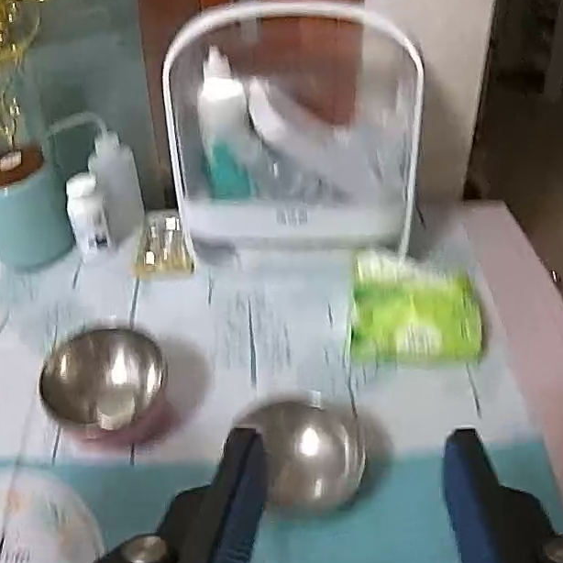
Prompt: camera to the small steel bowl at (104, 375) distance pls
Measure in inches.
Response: Close to 18.8 in.

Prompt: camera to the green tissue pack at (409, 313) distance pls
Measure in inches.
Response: Close to 21.2 in.

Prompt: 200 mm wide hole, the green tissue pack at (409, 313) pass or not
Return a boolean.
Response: true

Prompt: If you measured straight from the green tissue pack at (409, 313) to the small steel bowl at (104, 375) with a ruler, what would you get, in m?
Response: My estimate is 0.295 m.

